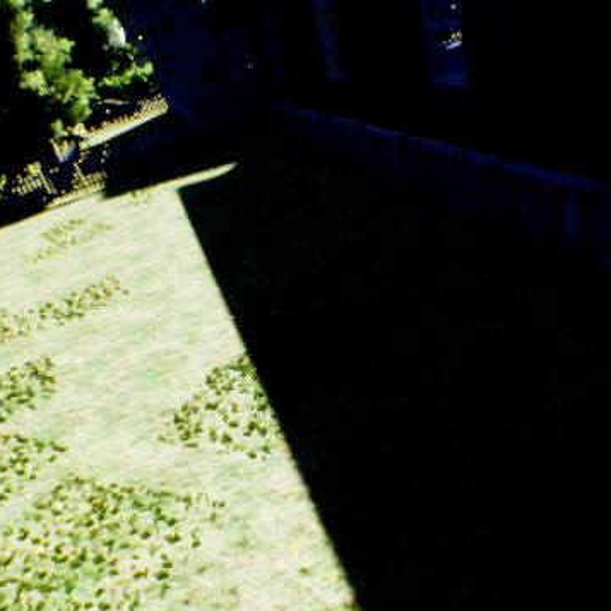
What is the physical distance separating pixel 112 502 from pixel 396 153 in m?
8.61

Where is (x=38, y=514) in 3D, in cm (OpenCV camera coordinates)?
(-277, 217, 537)

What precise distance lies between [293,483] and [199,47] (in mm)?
20752

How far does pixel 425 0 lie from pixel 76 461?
7916mm

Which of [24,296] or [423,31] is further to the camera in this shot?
[24,296]

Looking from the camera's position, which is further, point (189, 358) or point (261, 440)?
point (189, 358)

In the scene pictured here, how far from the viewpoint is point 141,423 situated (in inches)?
254

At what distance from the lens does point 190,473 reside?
5.43 meters

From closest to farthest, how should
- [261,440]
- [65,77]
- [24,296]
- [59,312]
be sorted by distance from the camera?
[261,440] → [59,312] → [24,296] → [65,77]

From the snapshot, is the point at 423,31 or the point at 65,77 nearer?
the point at 423,31

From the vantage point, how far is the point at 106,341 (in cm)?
880

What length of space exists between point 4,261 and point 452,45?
16191 mm

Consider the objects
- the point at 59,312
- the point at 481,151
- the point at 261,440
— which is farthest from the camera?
the point at 59,312

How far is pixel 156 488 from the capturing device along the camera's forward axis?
17.6 feet

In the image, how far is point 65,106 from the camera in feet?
75.2

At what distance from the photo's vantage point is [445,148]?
9097 millimetres

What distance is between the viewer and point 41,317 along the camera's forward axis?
10.4 m

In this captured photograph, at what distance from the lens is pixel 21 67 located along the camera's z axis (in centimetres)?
2191

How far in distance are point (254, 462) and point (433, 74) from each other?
6.72 metres

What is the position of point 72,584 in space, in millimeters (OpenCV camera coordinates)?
(-2030, 2437, 4471)

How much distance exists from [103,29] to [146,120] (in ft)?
76.8

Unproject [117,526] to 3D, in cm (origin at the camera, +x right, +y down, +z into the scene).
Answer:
(-178, 210, 492)

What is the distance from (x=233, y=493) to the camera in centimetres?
501
